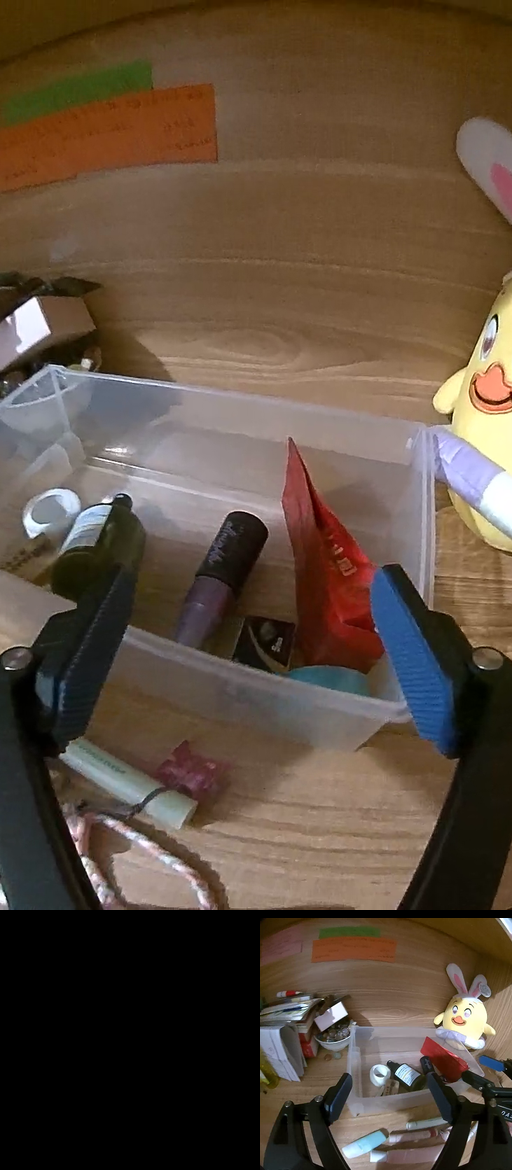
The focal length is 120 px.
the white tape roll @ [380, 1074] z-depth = 22.6 cm.
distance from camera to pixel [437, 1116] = 18.4 cm.
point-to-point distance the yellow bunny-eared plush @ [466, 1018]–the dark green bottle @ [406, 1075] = 24.1 cm.
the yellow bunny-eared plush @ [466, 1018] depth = 27.7 cm.
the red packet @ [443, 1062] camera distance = 25.9 cm.
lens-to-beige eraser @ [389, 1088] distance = 19.3 cm.
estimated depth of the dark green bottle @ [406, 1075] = 20.0 cm.
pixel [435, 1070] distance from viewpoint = 27.4 cm.
